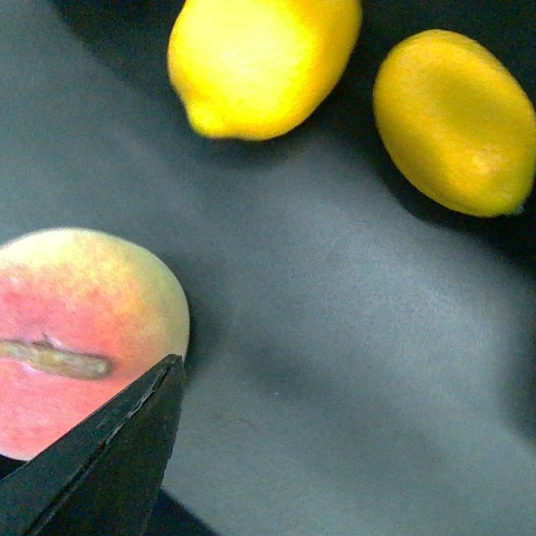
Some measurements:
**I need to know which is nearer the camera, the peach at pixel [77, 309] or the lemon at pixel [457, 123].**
The peach.

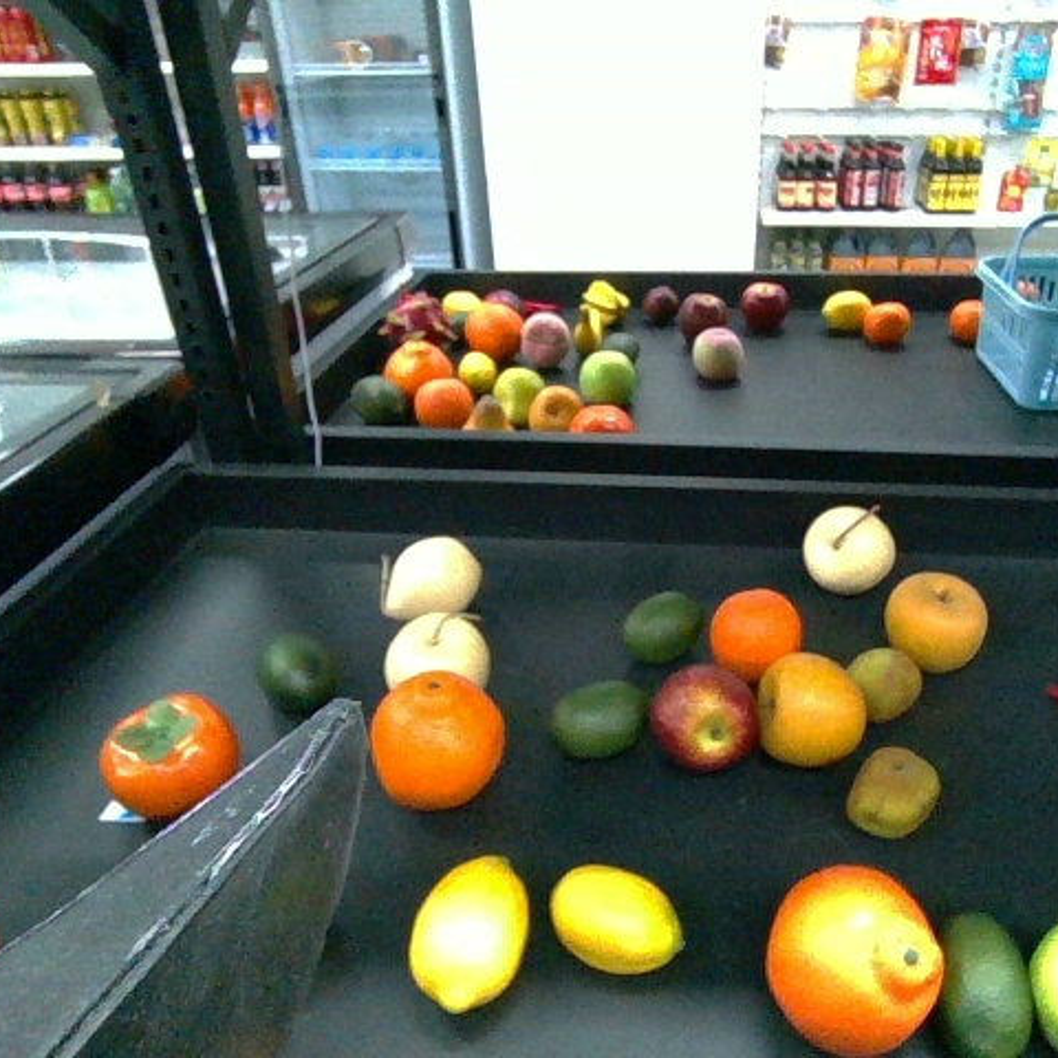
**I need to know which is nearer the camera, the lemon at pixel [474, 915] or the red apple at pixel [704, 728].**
The lemon.

